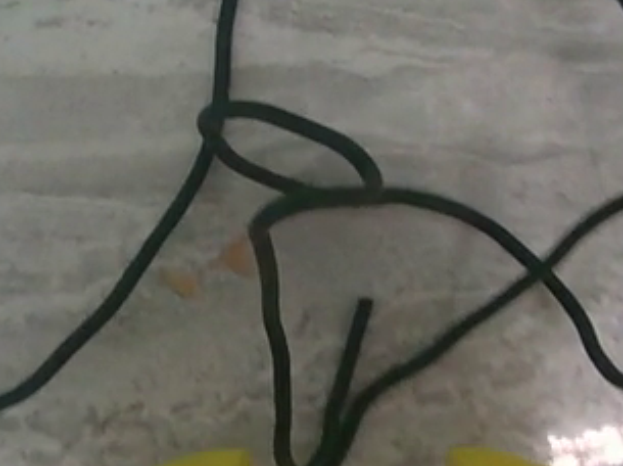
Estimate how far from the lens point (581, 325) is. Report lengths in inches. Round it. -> 4 in
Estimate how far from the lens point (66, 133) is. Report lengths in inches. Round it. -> 4 in
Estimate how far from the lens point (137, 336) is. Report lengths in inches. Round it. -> 4 in
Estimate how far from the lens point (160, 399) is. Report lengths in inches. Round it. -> 4 in
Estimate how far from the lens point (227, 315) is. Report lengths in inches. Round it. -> 4 in
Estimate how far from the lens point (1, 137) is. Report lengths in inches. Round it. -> 4 in
